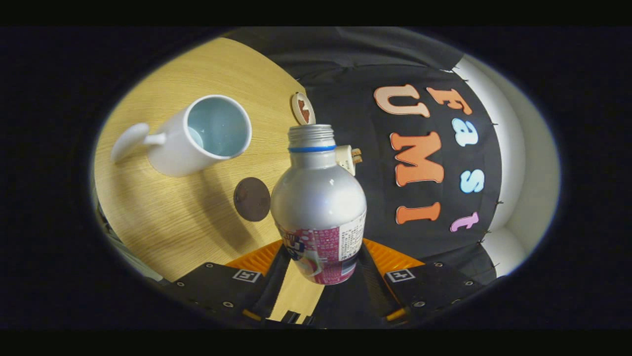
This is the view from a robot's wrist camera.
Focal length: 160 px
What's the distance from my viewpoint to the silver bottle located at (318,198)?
0.092 m
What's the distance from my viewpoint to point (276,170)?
0.435 m
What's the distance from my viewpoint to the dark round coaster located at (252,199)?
0.305 m
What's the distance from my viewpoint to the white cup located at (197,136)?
0.157 m
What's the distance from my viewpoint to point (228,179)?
0.242 m
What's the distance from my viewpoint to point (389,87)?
0.756 m
